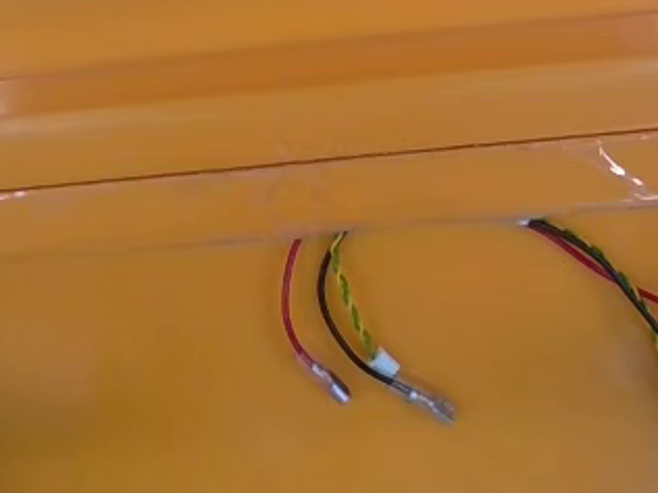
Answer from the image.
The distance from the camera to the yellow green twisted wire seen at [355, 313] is 0.243 metres.
